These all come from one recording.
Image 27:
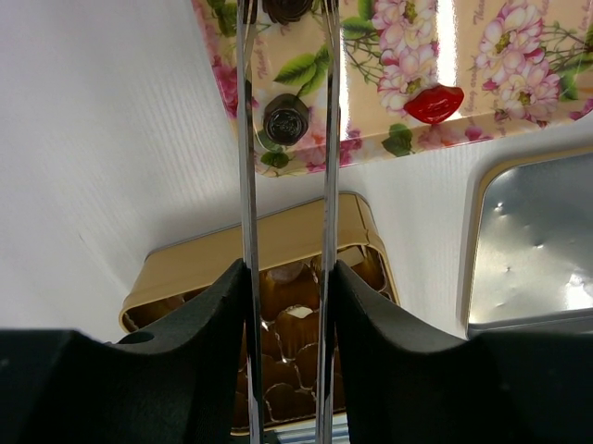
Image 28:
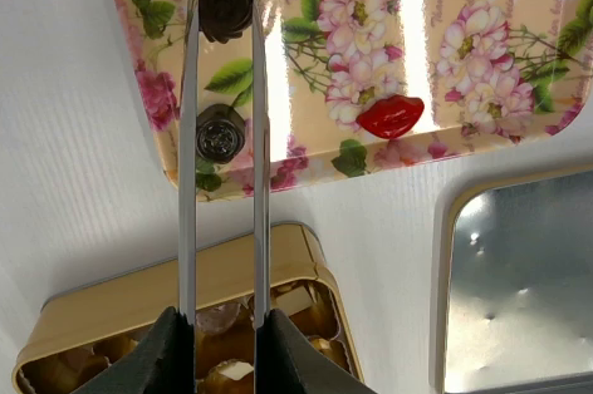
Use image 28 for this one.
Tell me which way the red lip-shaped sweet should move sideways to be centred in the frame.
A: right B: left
B
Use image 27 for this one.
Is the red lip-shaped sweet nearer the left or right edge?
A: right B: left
A
